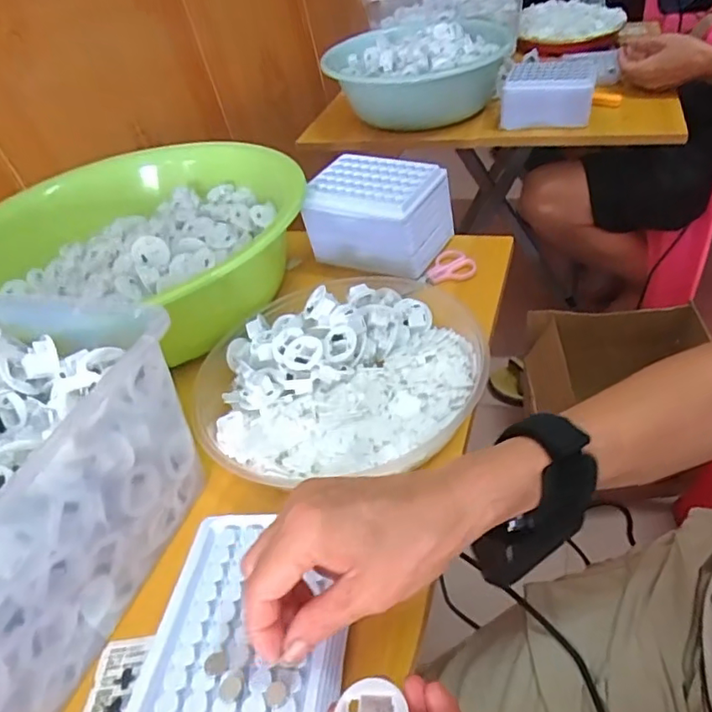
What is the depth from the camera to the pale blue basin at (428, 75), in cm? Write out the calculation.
Opposite edges: (322, 72), (514, 41)
Actual size across the line of sight ≈ 31.6 cm
Size in the image = √((514 - 322)² + (72 - 41)²) = 194 px
Focal length ≈ 560 px
Depth = focal length × actual size / size in the image = 560 × 31.6 / 194 = 91.2 cm
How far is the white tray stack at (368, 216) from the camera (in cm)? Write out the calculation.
Opposite edges: (301, 216), (452, 216)
Actual size across the line of sight ≈ 16.1 cm
Size in the image = 452 - 301 = 151 px
Depth = focal length × actual size / size in the image = 560 × 16.1 / 151 = 59.7 cm
